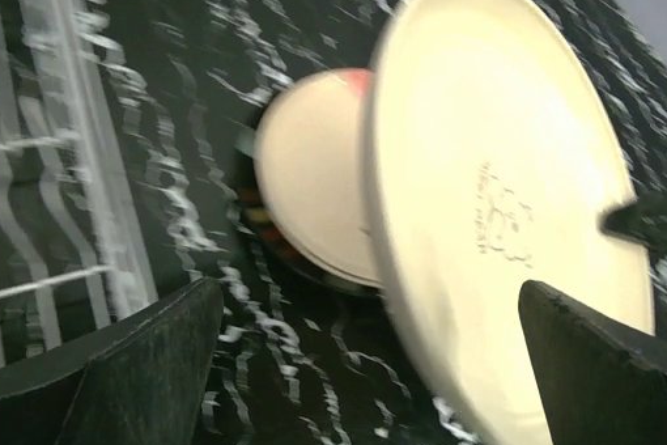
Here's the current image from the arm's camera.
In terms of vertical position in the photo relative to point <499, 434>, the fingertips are further up.
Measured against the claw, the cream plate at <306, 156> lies left.
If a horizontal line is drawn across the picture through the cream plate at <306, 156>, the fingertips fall below it.
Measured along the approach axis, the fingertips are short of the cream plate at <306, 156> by 0.224 m.
